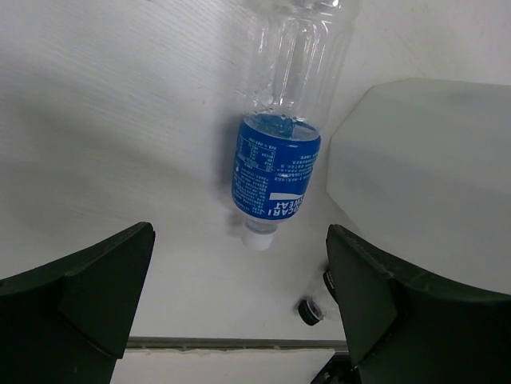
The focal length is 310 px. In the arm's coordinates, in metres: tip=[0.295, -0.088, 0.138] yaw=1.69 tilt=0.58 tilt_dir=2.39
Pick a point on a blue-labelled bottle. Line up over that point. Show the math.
Blue-labelled bottle: pixel (302, 36)
Spot straight below the gripper: (172, 143)
Offset right in the image: about 0.112 m
Offset up in the image: about 0.073 m
Image right, in the arm's axes = (cos(yaw), sin(yaw)) = (cos(1.69), sin(1.69)) = (-0.119, 0.993)
Image up, in the arm's axes = (-sin(yaw), cos(yaw)) = (-0.993, -0.119)
Move = offset right * image right + offset up * image up = 0.112 * (-0.119, 0.993) + 0.073 * (-0.993, -0.119) = (-0.086, 0.103) m
New position = tip + move = (0.295, -0.088) + (-0.086, 0.103) = (0.209, 0.015) m
Length of the move = sqrt((-0.086)^2 + 0.103^2) = 0.134 m
Lined up already (within 0.02 m)? 0.134 >= 0.02, so no
